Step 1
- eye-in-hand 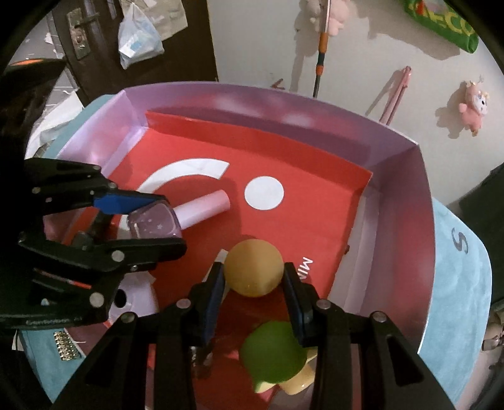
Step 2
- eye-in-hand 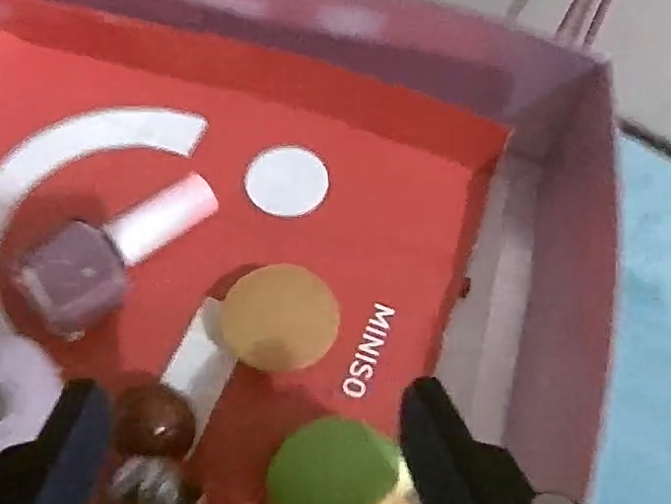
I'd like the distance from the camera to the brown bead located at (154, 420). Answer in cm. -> 17.1cm
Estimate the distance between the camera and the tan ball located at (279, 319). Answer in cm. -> 19.3cm
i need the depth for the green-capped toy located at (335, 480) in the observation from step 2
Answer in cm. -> 15.2cm
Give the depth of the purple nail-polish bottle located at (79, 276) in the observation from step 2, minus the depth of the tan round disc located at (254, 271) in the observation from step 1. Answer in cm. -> 8.7cm
